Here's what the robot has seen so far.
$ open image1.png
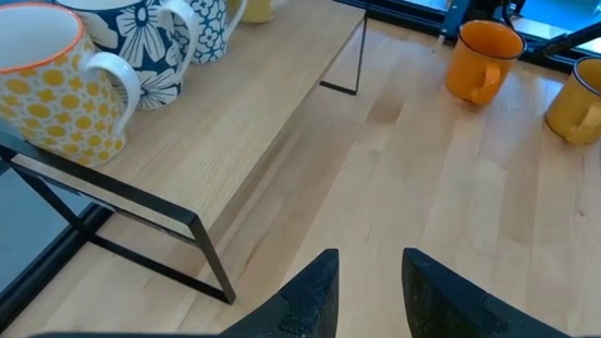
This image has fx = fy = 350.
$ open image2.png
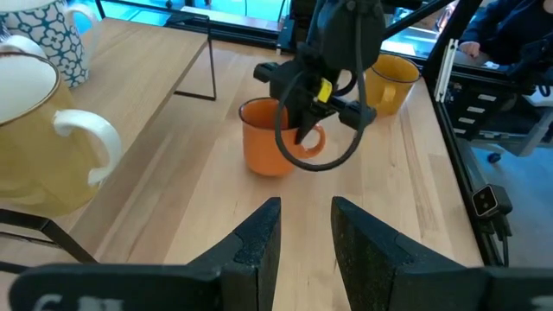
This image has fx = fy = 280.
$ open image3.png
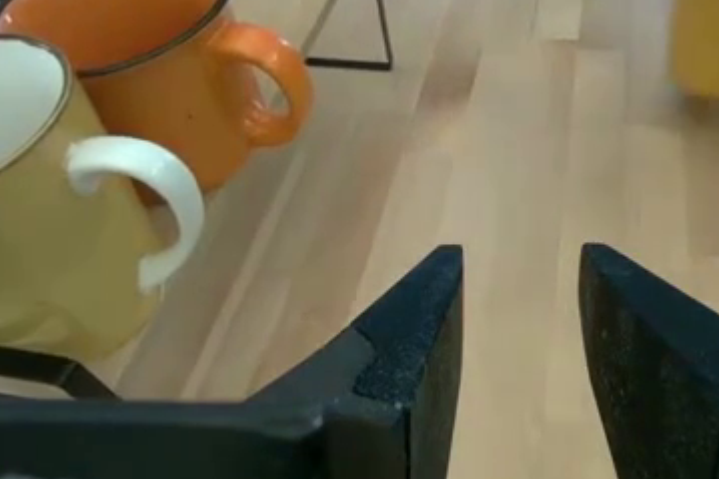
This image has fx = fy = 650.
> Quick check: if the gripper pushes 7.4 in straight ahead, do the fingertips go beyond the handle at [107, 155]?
Yep.
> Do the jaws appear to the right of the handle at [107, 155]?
Yep.
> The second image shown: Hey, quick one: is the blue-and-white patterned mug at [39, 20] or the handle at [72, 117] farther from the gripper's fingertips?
The blue-and-white patterned mug.
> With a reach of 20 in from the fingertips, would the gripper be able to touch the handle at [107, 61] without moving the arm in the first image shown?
Yep.
